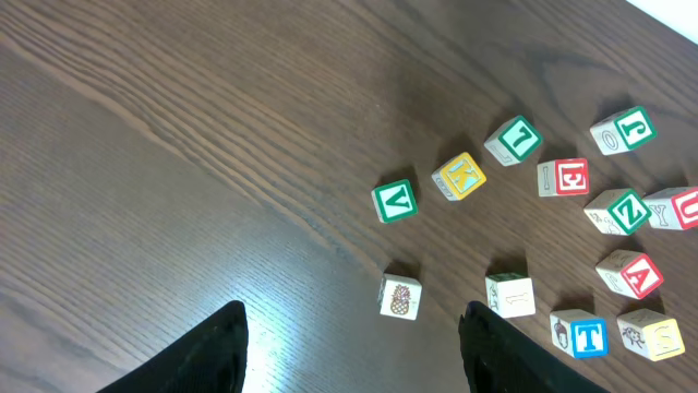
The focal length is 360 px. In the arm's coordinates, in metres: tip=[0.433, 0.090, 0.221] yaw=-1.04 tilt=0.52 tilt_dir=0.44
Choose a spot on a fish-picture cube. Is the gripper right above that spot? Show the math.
Fish-picture cube: pixel (459, 178)
Where the gripper would land: (337, 249)
Error right in the image: about 0.101 m
Error up in the image: about 0.062 m
Image right, in the arm's axes = (cos(yaw), sin(yaw)) = (cos(-1.04), sin(-1.04)) = (0.506, -0.862)
Image up, in the arm's axes = (-sin(yaw), cos(yaw)) = (0.862, 0.506)
Move = error right * image right + error up * image up = 0.101 * (0.506, -0.862) + 0.062 * (0.862, 0.506) = (0.105, -0.056) m
New position = tip + move = (0.433, 0.090) + (0.105, -0.056) = (0.538, 0.034) m
Distance to move = sqrt(0.105^2 + (-0.056)^2) = 0.119 m
Lined up (within 0.02 m)? 0.119 >= 0.02, so no
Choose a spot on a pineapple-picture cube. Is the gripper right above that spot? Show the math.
Pineapple-picture cube: pixel (400, 288)
Where the gripper would land: (337, 249)
Error right in the image: about 0.052 m
Error up in the image: about -0.030 m
Image right, in the arm's axes = (cos(yaw), sin(yaw)) = (cos(-1.04), sin(-1.04)) = (0.506, -0.862)
Image up, in the arm's axes = (-sin(yaw), cos(yaw)) = (0.862, 0.506)
Move = error right * image right + error up * image up = 0.052 * (0.506, -0.862) + (-0.030) * (0.862, 0.506) = (0.000, -0.060) m
New position = tip + move = (0.433, 0.090) + (0.000, -0.060) = (0.433, 0.030) m
Distance to move = sqrt(0.000^2 + (-0.060)^2) = 0.060 m
Lined up (within 0.02 m)? 0.060 >= 0.02, so no
